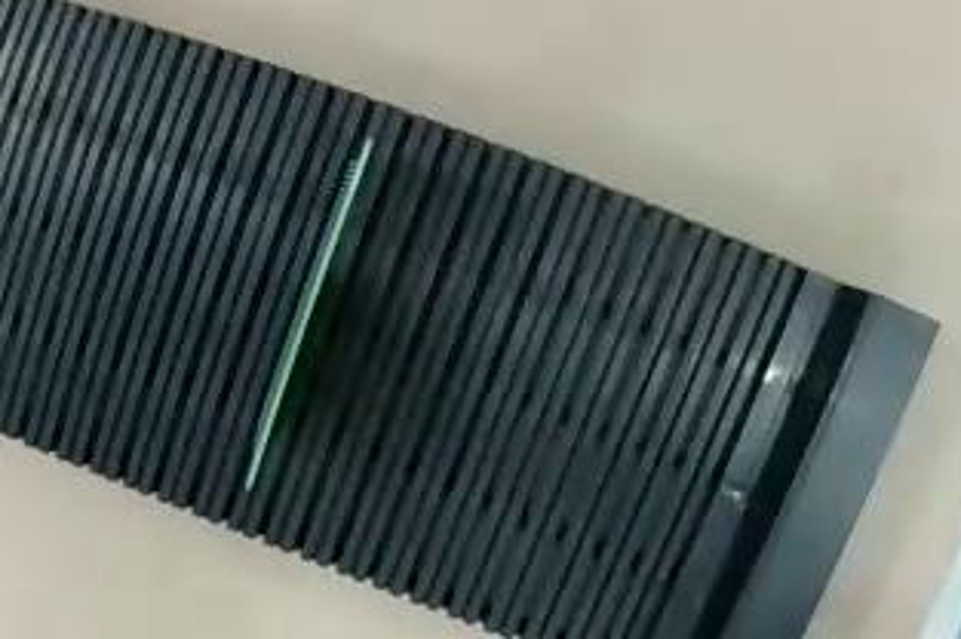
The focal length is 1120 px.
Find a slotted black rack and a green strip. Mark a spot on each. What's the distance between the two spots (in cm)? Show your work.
Slotted black rack: at (575, 419), depth: about 41.8 cm
Green strip: at (357, 167), depth: about 39.9 cm
Gap in the image plane: about 12.3 cm
Depth gap = 41.8 - 39.9 = 1.9 cm
Distance = sqrt(gap in the image plane^2 + depth gap^2) = sqrt(12.3^2 + 1.9^2) = 12.4 cm
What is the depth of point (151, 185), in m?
0.413
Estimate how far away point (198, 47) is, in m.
0.402
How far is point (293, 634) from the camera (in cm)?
45.6
